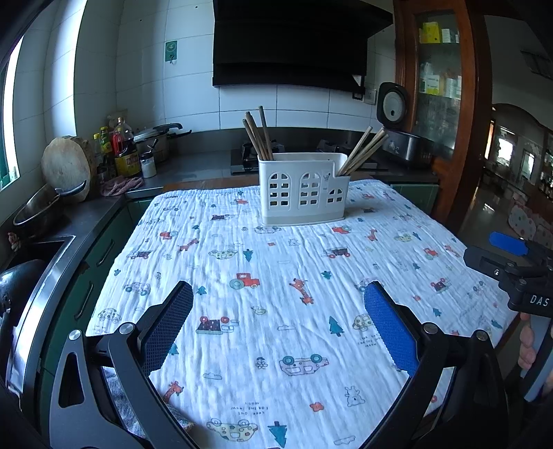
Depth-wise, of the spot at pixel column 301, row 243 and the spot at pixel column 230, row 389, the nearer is the spot at pixel column 230, row 389.
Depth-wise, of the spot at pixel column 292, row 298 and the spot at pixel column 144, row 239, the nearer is the spot at pixel column 292, row 298.
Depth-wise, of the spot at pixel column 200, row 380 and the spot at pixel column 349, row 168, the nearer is the spot at pixel column 200, row 380.
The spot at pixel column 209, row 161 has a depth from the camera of nine hundred fifty millimetres.
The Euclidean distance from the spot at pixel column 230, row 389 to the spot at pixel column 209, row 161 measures nine hundred forty-nine millimetres.
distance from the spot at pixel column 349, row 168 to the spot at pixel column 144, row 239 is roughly four hundred seventy millimetres
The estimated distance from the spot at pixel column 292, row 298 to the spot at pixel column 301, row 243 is one hundred thirty millimetres.
